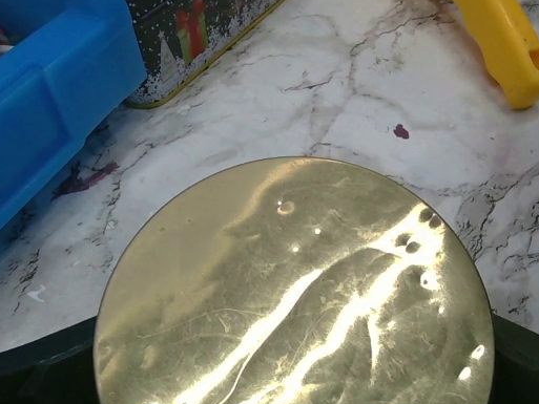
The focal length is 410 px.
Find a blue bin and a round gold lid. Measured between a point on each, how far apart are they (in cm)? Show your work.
Blue bin: pixel (75, 65), depth ≈ 13.4 cm
Round gold lid: pixel (294, 331), depth ≈ 7.6 cm
Gap across the image ≈ 10.6 cm
Depth gap = 13.4 − 7.6 = 5.8 cm
Total distance = √(gap across the image² + depth gap²) = √(10.6² + 5.8²) = 12.1 cm
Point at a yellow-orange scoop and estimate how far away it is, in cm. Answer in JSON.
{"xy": [519, 63], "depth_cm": 21.1}
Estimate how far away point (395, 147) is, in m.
0.202
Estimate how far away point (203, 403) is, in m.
0.069
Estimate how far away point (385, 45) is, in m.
0.239
